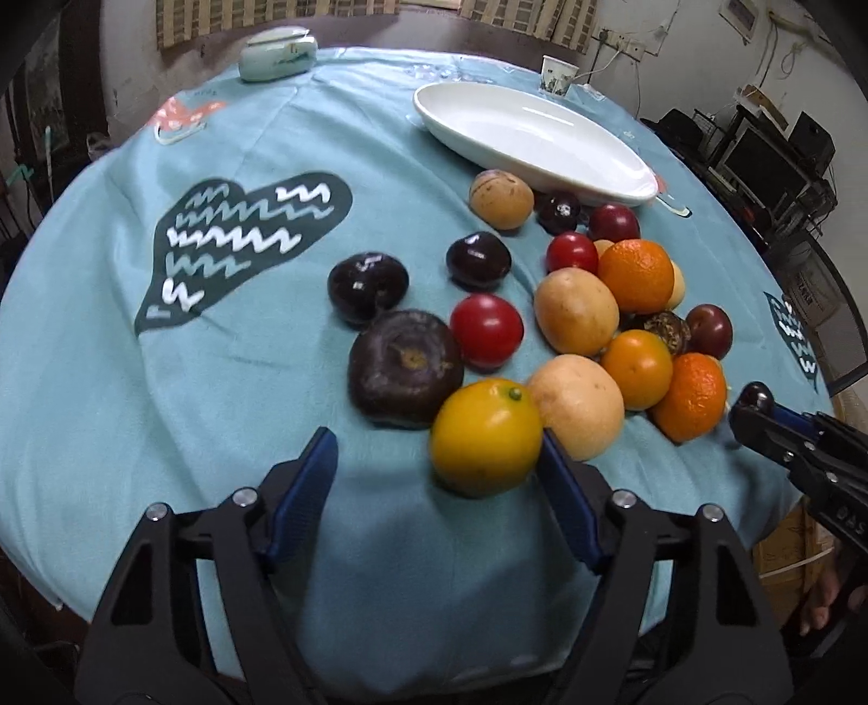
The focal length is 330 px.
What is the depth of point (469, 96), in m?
0.310
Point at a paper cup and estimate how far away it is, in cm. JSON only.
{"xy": [556, 77], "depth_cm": 44.3}
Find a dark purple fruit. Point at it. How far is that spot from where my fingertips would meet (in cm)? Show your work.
Where the fingertips would meet: at (433, 431), depth ≈ 13.1 cm
Dark purple fruit: at (366, 284), depth ≈ 13.6 cm
Forward = object depth - fingertip depth = 13.6 - 13.1 = 0.5 cm
Right of the fingertips ≈ -2.8 cm
Down from the fingertips ≈ -5.9 cm
Total distance = √(forward² + right² + down²) = √(0.5² + (-2.8)² + (-5.9)²) = 6.5 cm
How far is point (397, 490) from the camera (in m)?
0.111
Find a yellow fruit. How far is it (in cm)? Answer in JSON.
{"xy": [486, 431], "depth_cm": 9.4}
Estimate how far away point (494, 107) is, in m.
0.323
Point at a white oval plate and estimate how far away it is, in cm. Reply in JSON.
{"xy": [519, 133], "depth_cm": 30.1}
